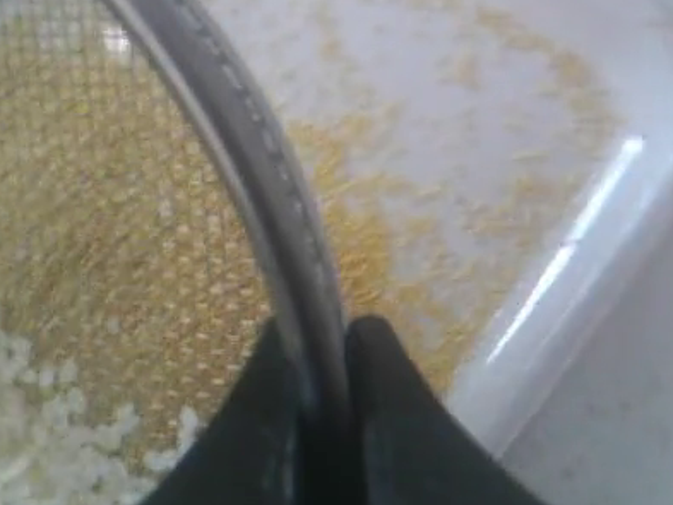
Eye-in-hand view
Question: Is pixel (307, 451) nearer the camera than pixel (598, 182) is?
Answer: yep

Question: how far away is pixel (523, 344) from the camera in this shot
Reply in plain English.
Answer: 7.7 inches or so.

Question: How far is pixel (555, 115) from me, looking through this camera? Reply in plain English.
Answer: Depth: 7.3 inches.

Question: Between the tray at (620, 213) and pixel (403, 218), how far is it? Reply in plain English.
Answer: They're about 1.9 inches apart.

